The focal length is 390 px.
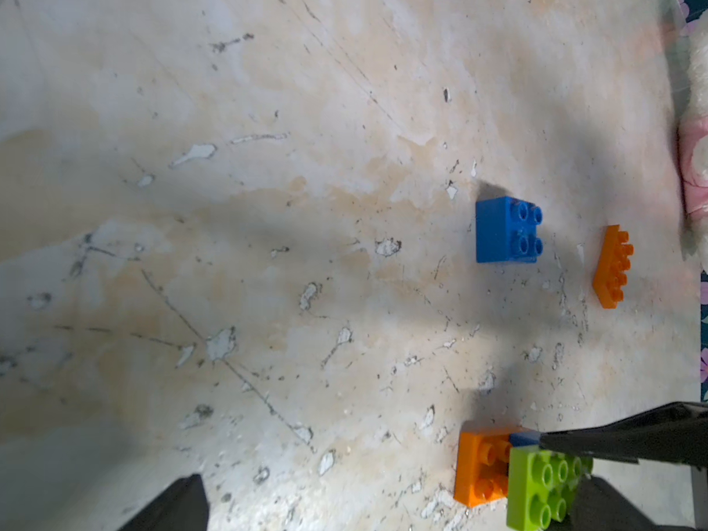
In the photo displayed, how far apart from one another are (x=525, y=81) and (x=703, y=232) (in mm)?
432

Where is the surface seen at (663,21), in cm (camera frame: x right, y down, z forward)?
(40.7, -29.9, 47.6)

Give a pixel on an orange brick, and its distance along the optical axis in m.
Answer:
[484,472], 0.188 m

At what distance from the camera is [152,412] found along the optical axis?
11.6cm

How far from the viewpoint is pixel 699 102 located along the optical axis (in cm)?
45.2

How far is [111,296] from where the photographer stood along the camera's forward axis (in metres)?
0.112

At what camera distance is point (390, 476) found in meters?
0.166

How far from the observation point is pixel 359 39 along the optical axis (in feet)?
0.547

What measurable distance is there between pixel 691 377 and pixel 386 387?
0.602 m

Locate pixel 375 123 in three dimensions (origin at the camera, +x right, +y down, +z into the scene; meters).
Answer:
(0.010, -0.057, 0.169)

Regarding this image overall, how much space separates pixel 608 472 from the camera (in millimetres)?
315

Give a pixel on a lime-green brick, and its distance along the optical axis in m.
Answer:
(544, 488), 0.161 m

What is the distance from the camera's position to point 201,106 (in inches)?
5.04

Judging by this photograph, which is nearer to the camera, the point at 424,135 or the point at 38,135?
the point at 38,135

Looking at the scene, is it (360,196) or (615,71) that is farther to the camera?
(615,71)

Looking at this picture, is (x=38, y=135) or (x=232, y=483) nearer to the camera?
(x=38, y=135)

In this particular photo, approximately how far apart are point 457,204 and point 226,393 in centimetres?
13.8

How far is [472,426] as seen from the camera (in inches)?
7.89

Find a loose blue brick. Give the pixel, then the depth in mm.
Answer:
(505, 230), 194 mm

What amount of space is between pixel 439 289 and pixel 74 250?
14.0 cm
